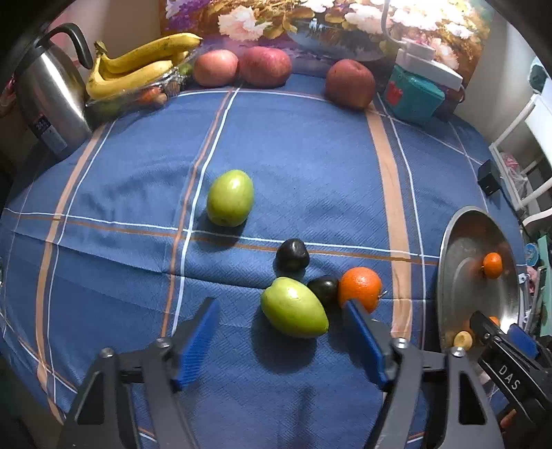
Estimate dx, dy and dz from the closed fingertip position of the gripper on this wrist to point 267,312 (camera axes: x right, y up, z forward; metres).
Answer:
(-0.008, -0.014, 0.013)

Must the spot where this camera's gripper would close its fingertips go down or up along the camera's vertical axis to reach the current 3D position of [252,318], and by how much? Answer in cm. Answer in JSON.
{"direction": "down", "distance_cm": 2.6}

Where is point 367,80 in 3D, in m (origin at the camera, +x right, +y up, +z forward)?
(0.121, 0.223, 0.209)

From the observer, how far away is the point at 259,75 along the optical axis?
233 mm

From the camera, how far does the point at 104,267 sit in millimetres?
161

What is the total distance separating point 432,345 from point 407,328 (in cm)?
4.6

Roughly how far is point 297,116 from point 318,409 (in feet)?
1.050

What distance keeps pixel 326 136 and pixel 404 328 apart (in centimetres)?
22.6

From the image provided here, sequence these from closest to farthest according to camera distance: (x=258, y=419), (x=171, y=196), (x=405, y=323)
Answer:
1. (x=258, y=419)
2. (x=405, y=323)
3. (x=171, y=196)

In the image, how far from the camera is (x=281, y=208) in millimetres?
194

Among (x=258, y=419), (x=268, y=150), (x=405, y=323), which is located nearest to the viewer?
(x=258, y=419)

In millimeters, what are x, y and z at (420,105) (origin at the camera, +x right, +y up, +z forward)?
(222, 218, 226)

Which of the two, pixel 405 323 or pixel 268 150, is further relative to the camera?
pixel 268 150

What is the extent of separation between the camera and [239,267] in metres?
0.173

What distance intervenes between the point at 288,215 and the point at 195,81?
0.932 feet

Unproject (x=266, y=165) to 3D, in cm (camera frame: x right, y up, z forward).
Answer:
(-1.4, 8.0, 20.8)

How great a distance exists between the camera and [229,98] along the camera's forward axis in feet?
0.795

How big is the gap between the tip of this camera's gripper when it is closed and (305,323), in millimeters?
27

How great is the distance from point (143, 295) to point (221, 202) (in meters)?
0.110

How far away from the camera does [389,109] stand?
0.896 feet

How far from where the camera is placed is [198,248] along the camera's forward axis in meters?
0.176

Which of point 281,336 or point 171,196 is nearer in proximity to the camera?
point 281,336

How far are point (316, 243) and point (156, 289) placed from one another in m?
0.149

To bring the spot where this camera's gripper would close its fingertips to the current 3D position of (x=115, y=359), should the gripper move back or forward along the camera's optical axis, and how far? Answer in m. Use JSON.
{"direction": "back", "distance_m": 0.072}

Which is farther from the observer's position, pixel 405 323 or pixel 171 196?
pixel 171 196

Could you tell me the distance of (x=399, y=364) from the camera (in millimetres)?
61

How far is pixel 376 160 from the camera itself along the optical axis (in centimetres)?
22.2
